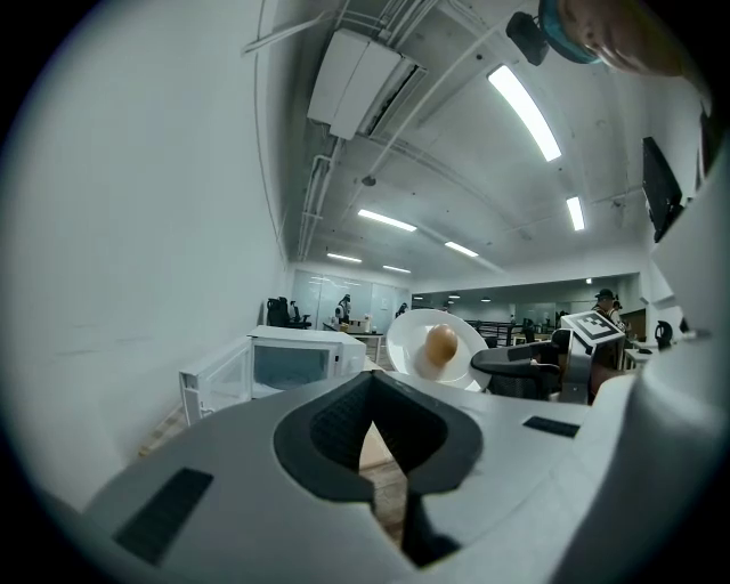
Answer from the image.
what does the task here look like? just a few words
handling a plate of food near a microwave
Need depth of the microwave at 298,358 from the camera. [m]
0.60 m
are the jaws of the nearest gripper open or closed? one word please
open
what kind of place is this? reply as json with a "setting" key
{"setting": "indoor office or lab space"}
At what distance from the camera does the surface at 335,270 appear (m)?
5.73 m
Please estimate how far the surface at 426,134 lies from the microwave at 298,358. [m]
2.74 m
